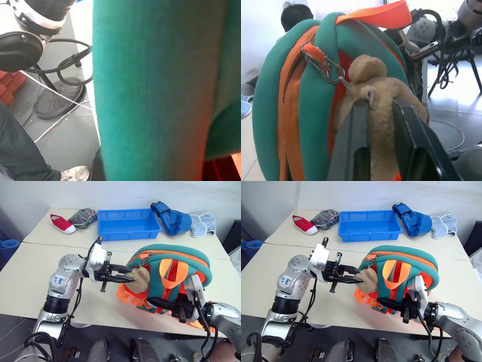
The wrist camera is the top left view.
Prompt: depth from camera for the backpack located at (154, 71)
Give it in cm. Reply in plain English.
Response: 4.7 centimetres or so.

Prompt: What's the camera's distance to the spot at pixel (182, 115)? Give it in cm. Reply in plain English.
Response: Roughly 4.9 centimetres.

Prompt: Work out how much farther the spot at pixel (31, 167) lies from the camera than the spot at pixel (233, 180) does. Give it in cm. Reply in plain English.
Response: Looks like 84.2 centimetres.

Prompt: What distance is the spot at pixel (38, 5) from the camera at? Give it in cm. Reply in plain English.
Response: About 27.7 centimetres.

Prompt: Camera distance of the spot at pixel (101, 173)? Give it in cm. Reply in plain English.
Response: Estimated at 6.4 centimetres.

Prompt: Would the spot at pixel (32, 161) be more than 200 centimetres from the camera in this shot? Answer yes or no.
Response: no

